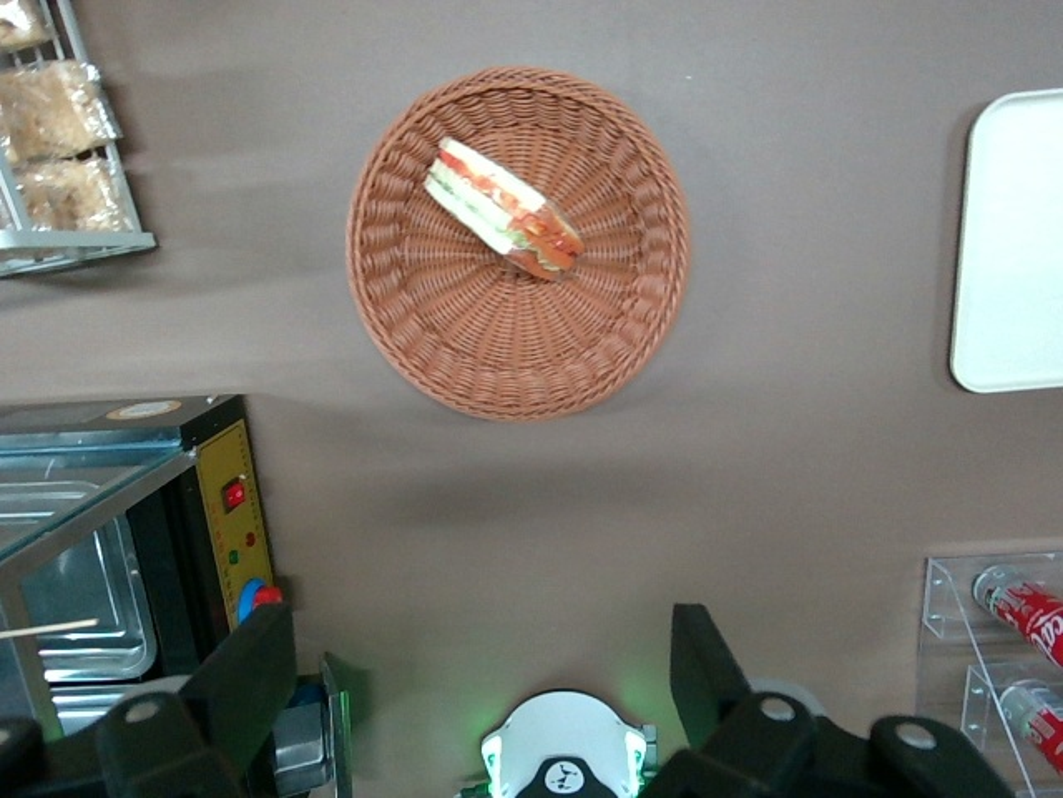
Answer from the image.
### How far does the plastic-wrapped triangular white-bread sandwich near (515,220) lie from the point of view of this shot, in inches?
18.5in

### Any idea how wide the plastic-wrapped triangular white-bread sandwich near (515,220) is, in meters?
0.053m

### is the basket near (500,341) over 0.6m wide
no

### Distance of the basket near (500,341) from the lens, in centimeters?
60.9cm

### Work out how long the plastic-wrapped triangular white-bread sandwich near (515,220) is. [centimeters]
14.6cm

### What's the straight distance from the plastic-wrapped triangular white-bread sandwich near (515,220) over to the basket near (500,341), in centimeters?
15.9cm

